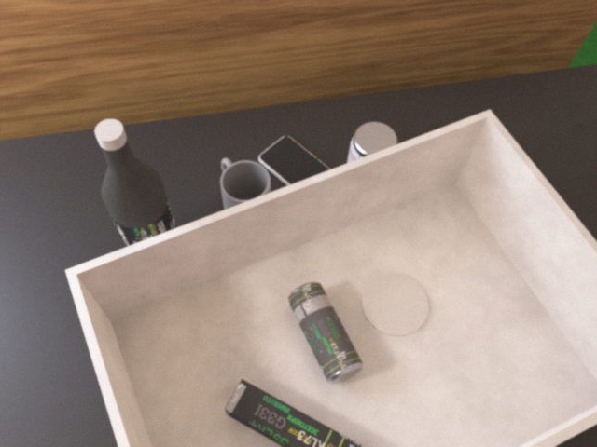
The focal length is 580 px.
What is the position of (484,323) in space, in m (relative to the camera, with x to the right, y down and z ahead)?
(0.266, 0.144, 0.845)

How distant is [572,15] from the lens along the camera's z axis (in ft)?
3.92

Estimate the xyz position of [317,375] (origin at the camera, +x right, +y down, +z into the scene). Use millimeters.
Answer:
(26, 208, 800)

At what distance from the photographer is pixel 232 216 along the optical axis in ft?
2.40

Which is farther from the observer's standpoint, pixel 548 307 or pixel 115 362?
pixel 548 307

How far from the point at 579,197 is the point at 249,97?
65.7 cm

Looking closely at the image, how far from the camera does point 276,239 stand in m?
0.84

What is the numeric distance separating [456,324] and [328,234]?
0.23 m

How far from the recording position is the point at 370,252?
0.90 meters

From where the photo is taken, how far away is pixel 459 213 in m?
0.93

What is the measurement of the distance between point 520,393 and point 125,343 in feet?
1.79

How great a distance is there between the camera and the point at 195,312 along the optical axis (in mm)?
838

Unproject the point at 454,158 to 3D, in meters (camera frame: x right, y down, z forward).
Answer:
(0.234, -0.097, 0.882)

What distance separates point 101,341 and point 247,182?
1.103 feet

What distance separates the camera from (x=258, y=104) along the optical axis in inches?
49.23

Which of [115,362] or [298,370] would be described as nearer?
[115,362]

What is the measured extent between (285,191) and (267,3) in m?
0.44

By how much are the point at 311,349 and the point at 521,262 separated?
33.8 cm

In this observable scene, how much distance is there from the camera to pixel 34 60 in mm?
1034

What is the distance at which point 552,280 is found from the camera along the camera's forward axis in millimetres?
819
